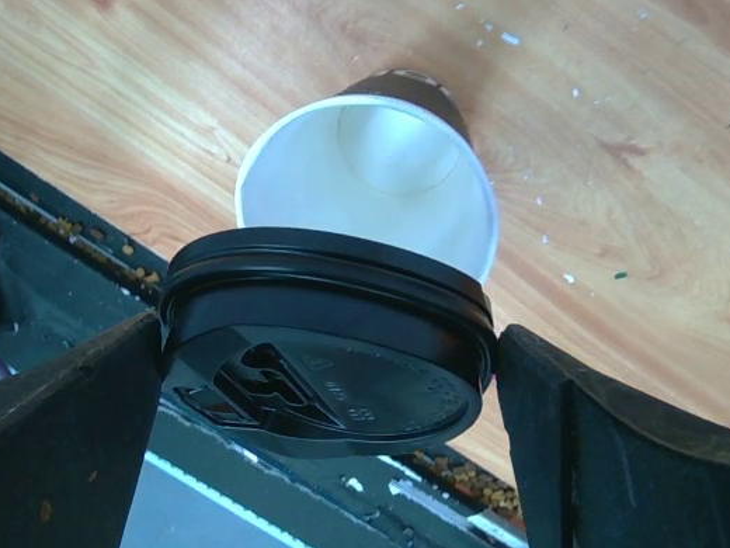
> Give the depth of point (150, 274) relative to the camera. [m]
Somewhere near 0.387 meters.
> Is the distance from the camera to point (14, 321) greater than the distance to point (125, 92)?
Yes.
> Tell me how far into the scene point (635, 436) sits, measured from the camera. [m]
Point (635, 436) sits about 0.076 meters away.
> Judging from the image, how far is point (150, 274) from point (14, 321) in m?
About 0.102 meters, straight-line.
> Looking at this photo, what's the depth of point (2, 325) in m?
It's 0.400 meters away.
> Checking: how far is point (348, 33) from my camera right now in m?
Looks like 0.275 meters.
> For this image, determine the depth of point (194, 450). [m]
About 0.430 meters from the camera.
